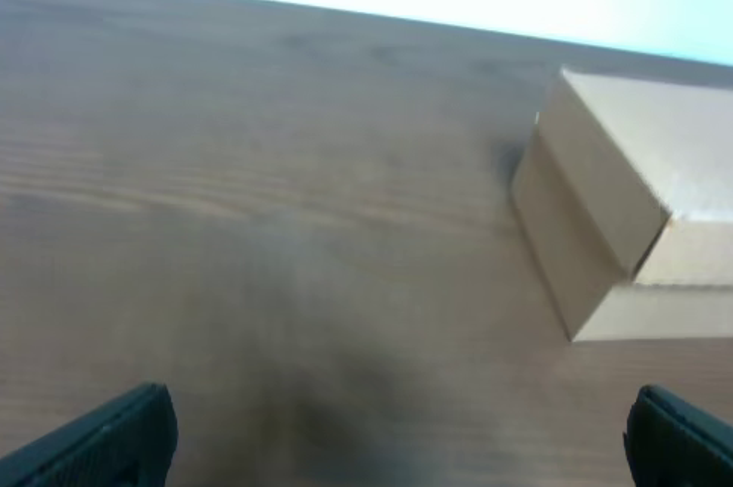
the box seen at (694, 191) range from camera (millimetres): 224
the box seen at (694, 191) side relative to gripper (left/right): right
